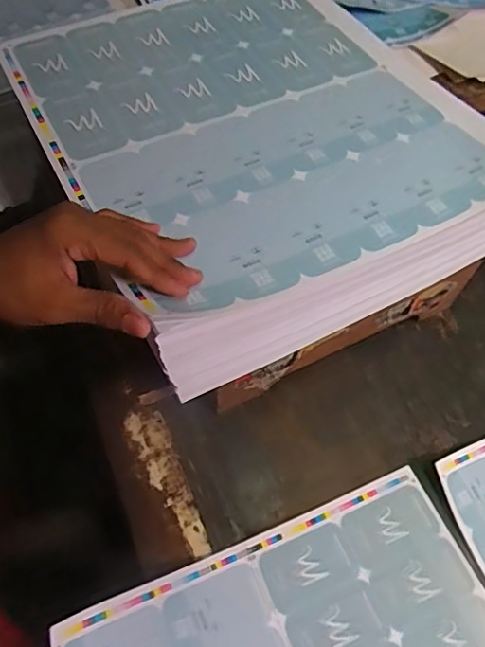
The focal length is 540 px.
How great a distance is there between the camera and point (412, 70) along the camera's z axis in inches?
22.10

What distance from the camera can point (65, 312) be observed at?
1.104ft

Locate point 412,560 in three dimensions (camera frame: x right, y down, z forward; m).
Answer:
(0.166, 0.231, 0.562)

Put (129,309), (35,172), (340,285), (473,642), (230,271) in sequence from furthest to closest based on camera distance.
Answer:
(35,172), (473,642), (340,285), (230,271), (129,309)

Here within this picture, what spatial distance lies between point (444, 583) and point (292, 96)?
492mm

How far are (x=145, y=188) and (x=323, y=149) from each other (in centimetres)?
16.1

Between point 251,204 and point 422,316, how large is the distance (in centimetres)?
35.3

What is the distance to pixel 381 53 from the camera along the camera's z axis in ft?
1.877

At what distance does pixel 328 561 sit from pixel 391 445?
142 millimetres

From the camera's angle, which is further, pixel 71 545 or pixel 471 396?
pixel 471 396

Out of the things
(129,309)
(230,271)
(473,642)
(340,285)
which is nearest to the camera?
(129,309)

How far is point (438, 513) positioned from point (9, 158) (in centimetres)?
64.0

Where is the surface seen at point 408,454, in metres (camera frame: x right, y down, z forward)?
(0.180, 0.140, 0.613)

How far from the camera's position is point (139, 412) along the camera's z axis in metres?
0.596

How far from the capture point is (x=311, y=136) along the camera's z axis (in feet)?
1.565

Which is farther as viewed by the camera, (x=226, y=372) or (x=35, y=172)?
(x=35, y=172)

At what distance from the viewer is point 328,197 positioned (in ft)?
1.451

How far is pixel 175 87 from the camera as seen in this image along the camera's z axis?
1.674 feet

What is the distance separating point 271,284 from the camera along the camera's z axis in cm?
39.0

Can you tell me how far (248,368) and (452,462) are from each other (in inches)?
10.47

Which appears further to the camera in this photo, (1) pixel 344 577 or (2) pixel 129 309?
(1) pixel 344 577

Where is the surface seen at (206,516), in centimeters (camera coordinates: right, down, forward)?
(-3.7, 19.0, 55.3)

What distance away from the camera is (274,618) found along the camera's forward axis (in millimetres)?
515
